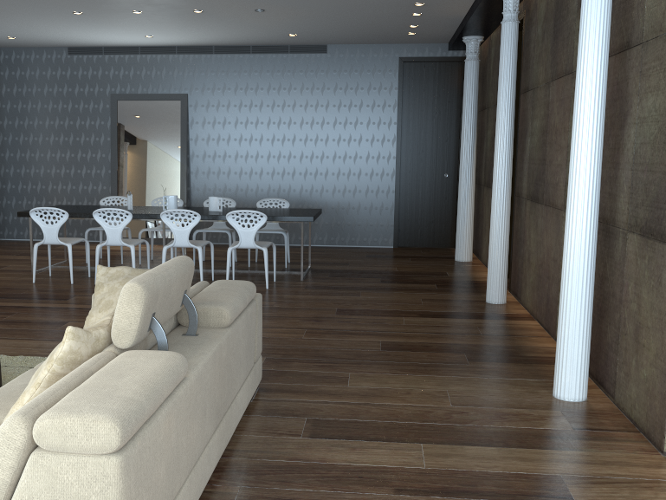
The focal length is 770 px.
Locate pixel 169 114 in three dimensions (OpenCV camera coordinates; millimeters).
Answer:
(-2502, -2062, 11707)

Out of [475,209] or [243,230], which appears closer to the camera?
[243,230]

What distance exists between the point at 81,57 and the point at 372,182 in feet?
15.9

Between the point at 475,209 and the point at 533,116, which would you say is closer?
the point at 533,116

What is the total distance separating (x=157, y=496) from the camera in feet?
7.87

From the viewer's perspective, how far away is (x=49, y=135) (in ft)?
39.0

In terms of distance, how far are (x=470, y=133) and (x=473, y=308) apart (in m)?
3.65

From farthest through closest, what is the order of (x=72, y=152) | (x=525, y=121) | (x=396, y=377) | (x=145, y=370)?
(x=72, y=152)
(x=525, y=121)
(x=396, y=377)
(x=145, y=370)

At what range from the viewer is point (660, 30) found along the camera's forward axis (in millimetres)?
3980

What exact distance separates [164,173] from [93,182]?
1.20 metres

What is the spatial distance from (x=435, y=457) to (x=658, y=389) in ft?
3.79

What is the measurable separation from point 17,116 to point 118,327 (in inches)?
404

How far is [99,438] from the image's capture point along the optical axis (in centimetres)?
206

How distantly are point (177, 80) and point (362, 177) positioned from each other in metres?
3.17

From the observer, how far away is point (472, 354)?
18.1 ft

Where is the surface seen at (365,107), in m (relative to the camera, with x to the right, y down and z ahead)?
(0.47, -2.11, 11.57)

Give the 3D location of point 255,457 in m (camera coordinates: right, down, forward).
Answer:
(-0.36, 0.98, 3.57)

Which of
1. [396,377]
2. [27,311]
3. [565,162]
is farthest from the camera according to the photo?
[27,311]

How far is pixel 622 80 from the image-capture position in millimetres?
4566

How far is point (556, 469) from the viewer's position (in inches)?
139

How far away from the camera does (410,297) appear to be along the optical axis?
7.70 metres

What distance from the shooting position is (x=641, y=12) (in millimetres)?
4276
